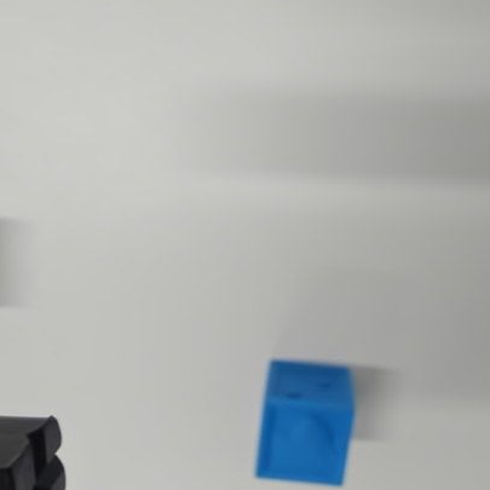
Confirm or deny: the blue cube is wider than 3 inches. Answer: no
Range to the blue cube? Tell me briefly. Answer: It's roughly 14.2 inches from the lens.
